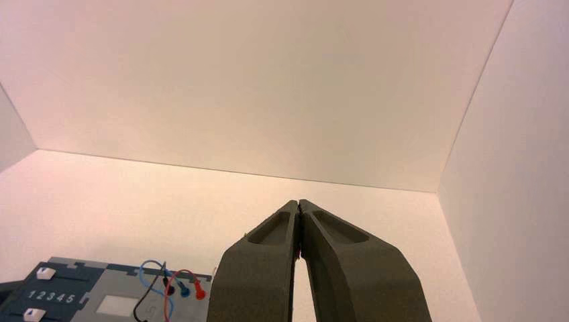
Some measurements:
Quick one: the surface at x=441, y=304 nearer the lens than the surface at x=349, y=101? Return JSON.
=> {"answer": true}
does the surface at x=422, y=64 sit closer to the lens than the surface at x=38, y=197 does
Return JSON.
=> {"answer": true}
which is deeper the surface at x=206, y=47 or the surface at x=472, y=15
Return JSON.
=> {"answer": "surface at x=206, y=47"}
What's the camera's distance to the surface at x=54, y=188 in millimetres? Return JSON.
=> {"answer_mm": 691}
